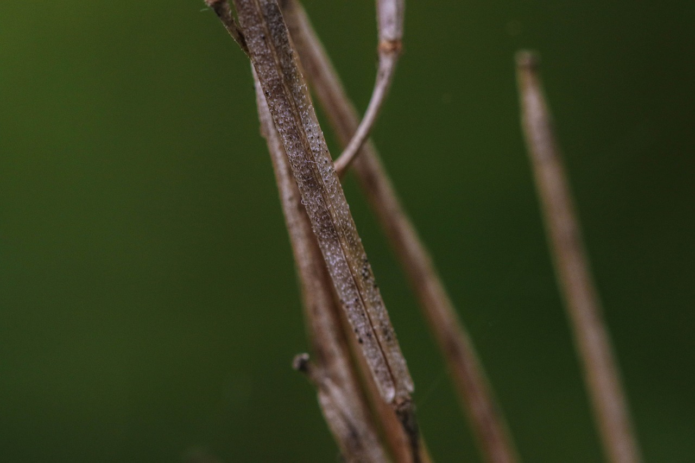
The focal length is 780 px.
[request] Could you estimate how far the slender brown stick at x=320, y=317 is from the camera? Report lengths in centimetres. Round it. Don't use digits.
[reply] Seven centimetres
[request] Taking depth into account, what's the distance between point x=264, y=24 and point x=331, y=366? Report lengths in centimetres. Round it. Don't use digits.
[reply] Three centimetres
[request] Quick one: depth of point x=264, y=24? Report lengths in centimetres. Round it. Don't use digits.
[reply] Five centimetres
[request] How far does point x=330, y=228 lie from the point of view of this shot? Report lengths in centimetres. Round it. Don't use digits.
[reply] Six centimetres
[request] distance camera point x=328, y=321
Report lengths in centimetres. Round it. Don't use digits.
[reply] Seven centimetres
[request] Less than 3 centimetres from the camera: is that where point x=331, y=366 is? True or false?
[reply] False
